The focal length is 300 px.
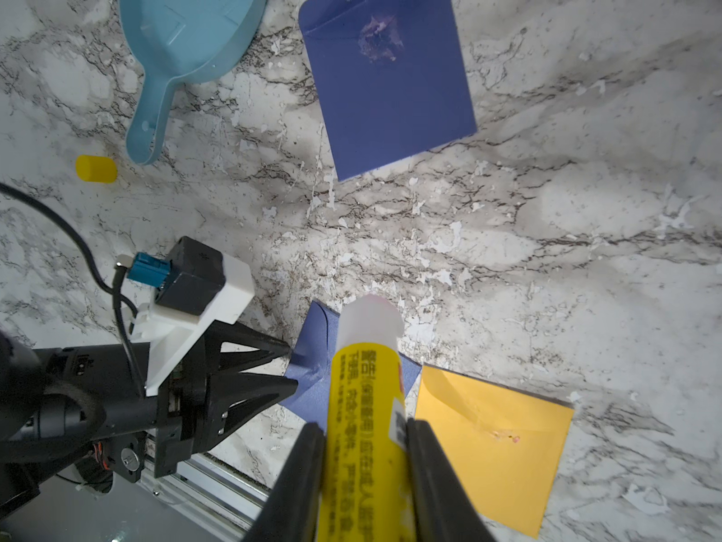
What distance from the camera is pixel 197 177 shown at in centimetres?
29.7

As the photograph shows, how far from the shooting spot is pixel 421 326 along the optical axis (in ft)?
0.82

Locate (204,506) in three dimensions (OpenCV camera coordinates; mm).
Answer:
(-189, 264, 364)

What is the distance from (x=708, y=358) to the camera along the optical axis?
0.20 m

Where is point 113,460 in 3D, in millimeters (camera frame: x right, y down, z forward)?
(-329, 234, 400)

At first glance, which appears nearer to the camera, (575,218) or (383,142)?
(575,218)

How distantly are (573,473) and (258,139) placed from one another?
359 mm

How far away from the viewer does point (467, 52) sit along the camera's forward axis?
0.688 feet

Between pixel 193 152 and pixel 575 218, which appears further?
pixel 193 152

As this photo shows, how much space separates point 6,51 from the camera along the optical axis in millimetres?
355

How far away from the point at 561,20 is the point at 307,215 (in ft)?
0.71

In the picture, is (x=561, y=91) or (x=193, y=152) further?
(x=193, y=152)

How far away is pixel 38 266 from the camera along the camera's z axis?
39.9cm

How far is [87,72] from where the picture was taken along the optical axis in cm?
32.0

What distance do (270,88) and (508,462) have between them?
1.144ft

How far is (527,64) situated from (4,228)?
0.64 m

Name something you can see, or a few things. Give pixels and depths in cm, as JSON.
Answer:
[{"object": "uncapped yellow glue stick", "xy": [363, 399], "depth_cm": 7.8}]

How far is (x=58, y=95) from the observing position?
0.34 m
